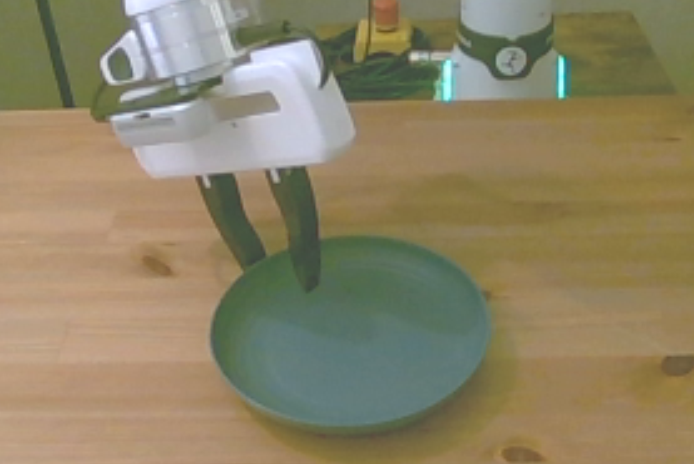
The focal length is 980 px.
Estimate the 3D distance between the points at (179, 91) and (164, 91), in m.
0.030
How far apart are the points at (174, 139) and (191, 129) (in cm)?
2.4
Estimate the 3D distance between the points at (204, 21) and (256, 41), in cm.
3.7
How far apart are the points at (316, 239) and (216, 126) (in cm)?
10.9
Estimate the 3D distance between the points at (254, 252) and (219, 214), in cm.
4.3
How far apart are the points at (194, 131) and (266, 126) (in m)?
0.075
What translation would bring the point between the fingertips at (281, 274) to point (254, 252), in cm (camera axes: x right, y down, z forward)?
-2.3, -1.6, 1.8
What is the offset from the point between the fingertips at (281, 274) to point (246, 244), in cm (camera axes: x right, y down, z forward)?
-2.8, -2.2, 1.2
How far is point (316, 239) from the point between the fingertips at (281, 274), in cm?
4.9
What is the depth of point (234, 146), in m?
0.684
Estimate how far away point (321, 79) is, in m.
0.634
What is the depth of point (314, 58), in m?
0.626
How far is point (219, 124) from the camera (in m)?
0.685
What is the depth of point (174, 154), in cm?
73.0
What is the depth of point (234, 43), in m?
0.654
